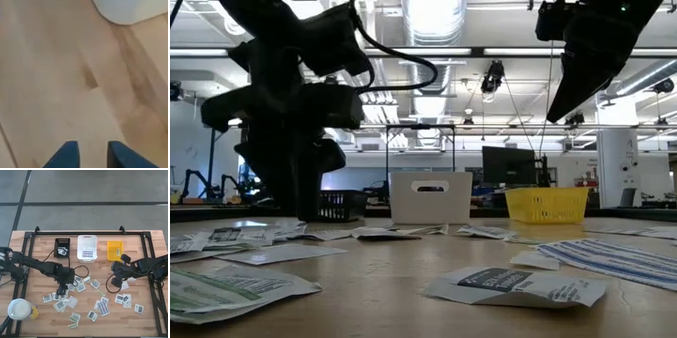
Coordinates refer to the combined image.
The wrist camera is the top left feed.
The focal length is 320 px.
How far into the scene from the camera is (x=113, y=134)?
0.257 metres

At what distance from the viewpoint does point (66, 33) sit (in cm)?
27.8

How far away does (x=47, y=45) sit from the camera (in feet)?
0.889

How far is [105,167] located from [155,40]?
0.404 feet

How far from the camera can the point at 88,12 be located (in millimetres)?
290

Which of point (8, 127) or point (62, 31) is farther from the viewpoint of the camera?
point (62, 31)

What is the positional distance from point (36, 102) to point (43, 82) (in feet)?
0.059

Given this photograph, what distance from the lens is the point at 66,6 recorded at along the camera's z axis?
0.287 m

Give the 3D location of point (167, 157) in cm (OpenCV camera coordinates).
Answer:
(6.7, 6.0, 26.1)

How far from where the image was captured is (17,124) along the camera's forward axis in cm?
24.3

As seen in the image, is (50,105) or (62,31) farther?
(62,31)

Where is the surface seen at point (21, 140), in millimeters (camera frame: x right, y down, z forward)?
(-48, 43, 240)

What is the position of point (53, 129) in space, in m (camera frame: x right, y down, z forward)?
(-0.024, 0.036, 0.248)

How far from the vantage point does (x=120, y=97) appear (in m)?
0.270

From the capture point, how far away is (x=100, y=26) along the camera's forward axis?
0.288 m

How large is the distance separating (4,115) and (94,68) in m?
0.084

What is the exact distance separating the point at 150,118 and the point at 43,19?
123 mm

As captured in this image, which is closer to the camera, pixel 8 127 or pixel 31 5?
pixel 8 127

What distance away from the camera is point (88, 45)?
279mm

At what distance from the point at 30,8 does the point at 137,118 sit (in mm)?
131

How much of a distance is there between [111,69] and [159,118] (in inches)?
2.25
